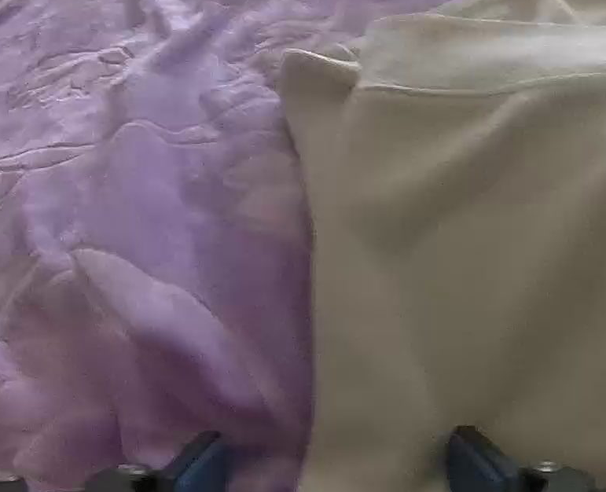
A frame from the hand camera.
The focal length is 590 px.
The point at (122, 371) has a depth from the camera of 164 millimeters.
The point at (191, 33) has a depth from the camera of 310 millimeters.
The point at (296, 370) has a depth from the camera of 156 millimeters.
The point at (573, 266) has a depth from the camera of 129 millimeters.
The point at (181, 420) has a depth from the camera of 151 millimeters.
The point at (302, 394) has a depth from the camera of 151 millimeters.
